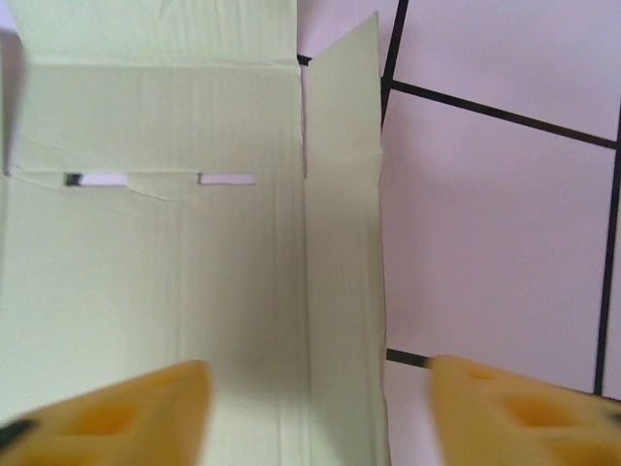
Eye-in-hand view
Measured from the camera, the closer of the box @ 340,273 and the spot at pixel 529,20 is the box @ 340,273.
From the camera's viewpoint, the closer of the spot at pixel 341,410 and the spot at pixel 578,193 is the spot at pixel 341,410.
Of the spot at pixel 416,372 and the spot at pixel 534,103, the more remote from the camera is the spot at pixel 534,103.
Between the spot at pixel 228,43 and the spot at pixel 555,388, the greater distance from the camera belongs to the spot at pixel 228,43.
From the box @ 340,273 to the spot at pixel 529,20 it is 13.4 cm.
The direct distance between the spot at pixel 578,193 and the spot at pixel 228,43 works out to 14.9 cm.
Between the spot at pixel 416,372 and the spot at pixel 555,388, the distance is 6.6 cm.
